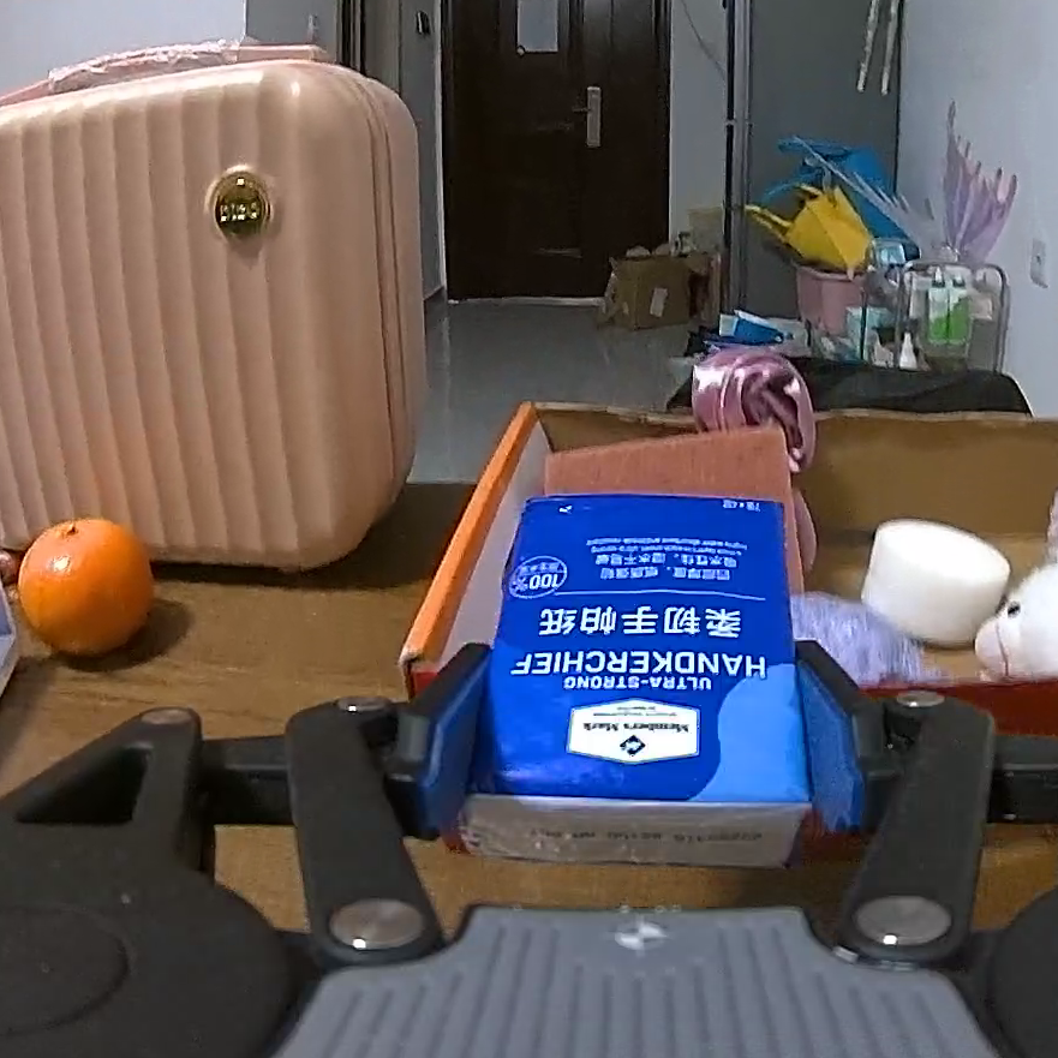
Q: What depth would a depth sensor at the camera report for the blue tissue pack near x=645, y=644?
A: 14.5cm
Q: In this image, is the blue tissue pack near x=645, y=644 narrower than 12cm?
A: Yes
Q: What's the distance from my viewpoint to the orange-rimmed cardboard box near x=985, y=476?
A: 43.9cm
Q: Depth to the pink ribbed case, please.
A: 35.3cm
